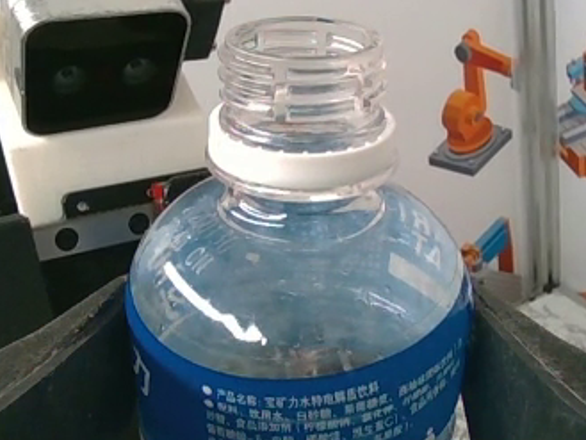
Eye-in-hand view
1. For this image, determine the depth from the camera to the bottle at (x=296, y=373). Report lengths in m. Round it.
0.10 m.
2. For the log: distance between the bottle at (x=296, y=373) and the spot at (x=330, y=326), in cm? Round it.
1 cm.
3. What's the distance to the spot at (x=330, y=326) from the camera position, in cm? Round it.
11 cm.
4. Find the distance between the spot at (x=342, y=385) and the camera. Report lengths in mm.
104 mm.
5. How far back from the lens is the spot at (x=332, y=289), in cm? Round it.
11 cm.
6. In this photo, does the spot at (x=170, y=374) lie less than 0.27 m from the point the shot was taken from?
Yes.
